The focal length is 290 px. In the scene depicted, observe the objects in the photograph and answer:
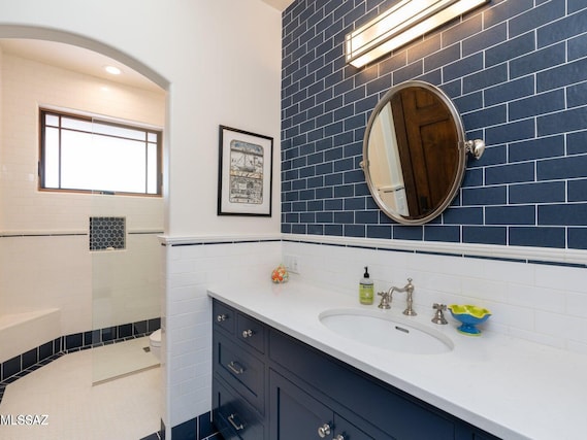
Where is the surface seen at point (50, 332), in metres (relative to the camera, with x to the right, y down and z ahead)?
(-2.22, 1.02, 2.57)

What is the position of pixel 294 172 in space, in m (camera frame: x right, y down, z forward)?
(0.01, -0.34, 2.08)

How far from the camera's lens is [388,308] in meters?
1.40

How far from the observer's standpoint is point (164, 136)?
168 centimetres

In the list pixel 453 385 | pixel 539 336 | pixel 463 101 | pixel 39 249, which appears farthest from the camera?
pixel 39 249

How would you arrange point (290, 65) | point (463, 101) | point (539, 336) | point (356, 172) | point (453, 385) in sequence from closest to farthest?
point (453, 385) → point (539, 336) → point (463, 101) → point (356, 172) → point (290, 65)

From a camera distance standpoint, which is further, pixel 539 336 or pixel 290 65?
pixel 290 65

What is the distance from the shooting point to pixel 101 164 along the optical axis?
8.23 ft

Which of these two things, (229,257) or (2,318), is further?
(2,318)

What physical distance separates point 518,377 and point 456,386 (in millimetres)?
206

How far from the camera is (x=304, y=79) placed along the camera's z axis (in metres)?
2.01

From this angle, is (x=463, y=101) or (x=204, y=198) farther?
(x=204, y=198)

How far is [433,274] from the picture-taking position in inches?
51.4

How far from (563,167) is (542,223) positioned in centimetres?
20

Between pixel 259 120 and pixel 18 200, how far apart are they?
7.62 feet

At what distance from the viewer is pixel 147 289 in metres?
2.82

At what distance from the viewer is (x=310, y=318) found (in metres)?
1.24

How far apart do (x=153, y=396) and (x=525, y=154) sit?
2656 millimetres

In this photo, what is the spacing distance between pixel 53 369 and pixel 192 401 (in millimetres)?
1583

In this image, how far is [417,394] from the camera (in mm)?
734

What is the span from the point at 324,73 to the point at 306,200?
83 centimetres

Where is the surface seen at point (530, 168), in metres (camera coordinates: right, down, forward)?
(0.85, -0.19, 1.05)

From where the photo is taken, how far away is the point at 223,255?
1841 mm
